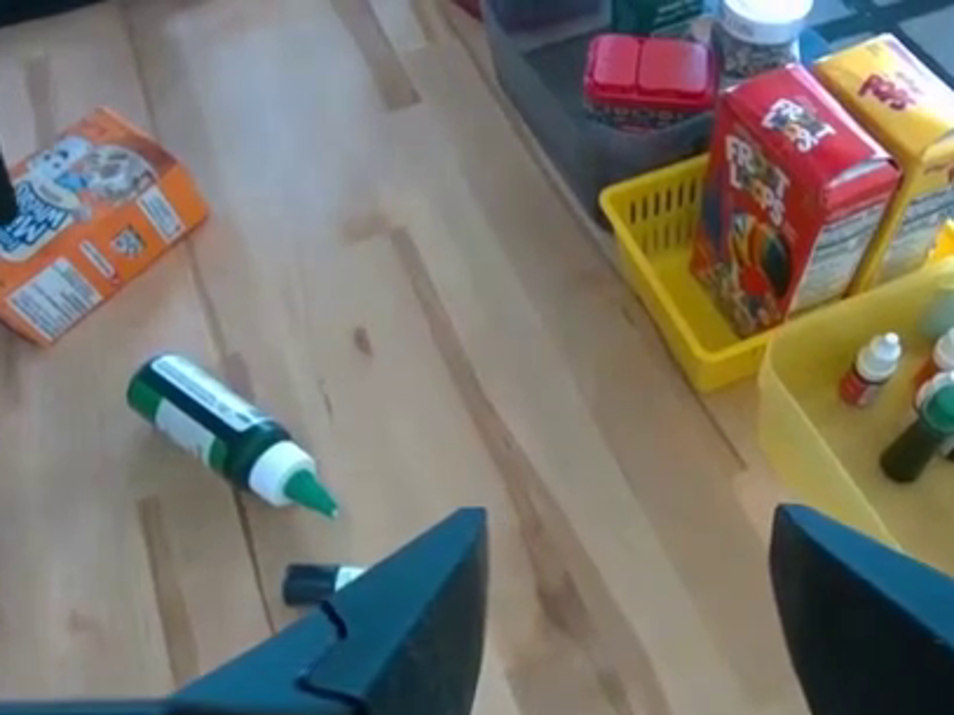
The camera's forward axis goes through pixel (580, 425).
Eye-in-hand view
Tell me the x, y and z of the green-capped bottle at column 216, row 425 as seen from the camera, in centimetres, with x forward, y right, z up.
(34.5, -16.2, -0.4)
